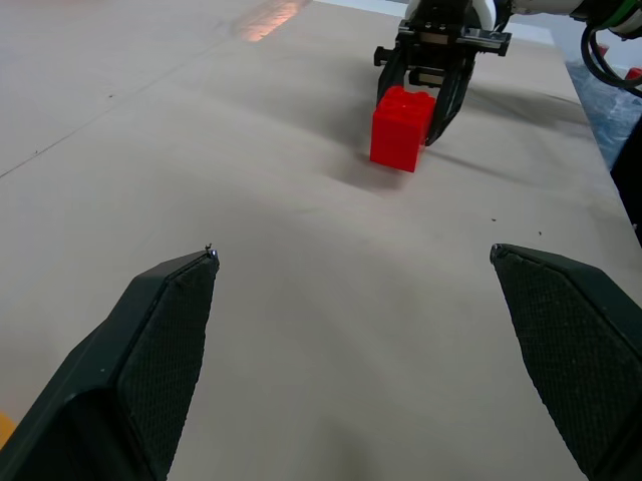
Operator: Pixel <191, 353> closer than pixel <426, 236>?
[A] No
[B] Yes
Robot: B
Operator: What's the distance from my viewpoint to pixel <502, 38>?
[A] 2.3 inches
[B] 4.8 inches
[C] 10.3 inches
[D] 21.9 inches
Robot: C
Operator: Now find how far pixel <121, 327> is from pixel <502, 38>.
[A] 7.7 inches
[B] 11.5 inches
[C] 5.1 inches
Robot: B
Operator: In this picture, how far from the camera is pixel <506, 115>?
[A] 61.6 inches
[B] 14.6 inches
[C] 7.1 inches
[D] 29.9 inches
Robot: B
Operator: Find the distance between pixel <582, 16> and pixel <426, 236>.
[A] 4.0 inches
[B] 6.2 inches
[C] 14.3 inches
[D] 9.4 inches
Robot: D
Operator: Do you think pixel <121, 327> or pixel <582, 16> is closer to the camera?
[A] pixel <582, 16>
[B] pixel <121, 327>
Robot: B
